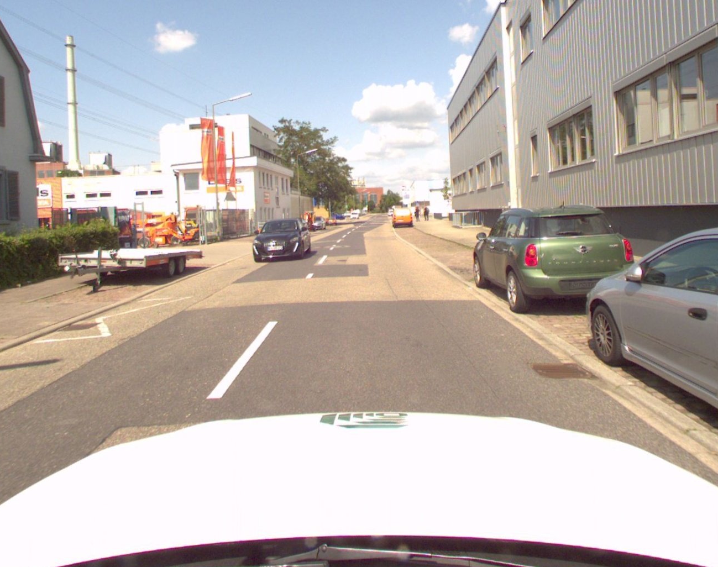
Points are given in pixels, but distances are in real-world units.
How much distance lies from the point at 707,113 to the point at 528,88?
11530 millimetres

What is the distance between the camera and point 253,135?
6507cm

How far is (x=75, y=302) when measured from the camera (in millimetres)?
10680

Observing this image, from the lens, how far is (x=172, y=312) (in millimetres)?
9190

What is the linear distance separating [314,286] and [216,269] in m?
6.27

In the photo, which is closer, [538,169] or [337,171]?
[538,169]

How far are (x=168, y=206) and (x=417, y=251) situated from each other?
2892cm

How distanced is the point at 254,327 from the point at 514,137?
2101 cm

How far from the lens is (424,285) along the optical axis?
36.9 feet

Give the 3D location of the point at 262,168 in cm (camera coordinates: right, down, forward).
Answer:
(-804, -953, 4379)

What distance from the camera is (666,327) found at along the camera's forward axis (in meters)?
4.22

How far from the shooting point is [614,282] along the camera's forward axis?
514 centimetres

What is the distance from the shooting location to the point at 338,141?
250 feet

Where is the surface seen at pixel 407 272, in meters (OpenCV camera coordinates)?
(1.19, -0.30, 13.55)

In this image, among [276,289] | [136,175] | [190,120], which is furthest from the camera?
[190,120]

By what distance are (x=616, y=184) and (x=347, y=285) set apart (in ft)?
25.3

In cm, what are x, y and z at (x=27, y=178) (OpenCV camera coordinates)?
(-1183, -372, 1872)

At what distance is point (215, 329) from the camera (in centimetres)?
736

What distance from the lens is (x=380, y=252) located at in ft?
67.2

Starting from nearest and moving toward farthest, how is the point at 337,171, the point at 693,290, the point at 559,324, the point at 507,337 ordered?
the point at 693,290
the point at 507,337
the point at 559,324
the point at 337,171

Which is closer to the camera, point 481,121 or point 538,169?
point 538,169

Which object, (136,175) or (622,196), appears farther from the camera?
(136,175)

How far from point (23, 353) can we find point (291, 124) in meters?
67.8
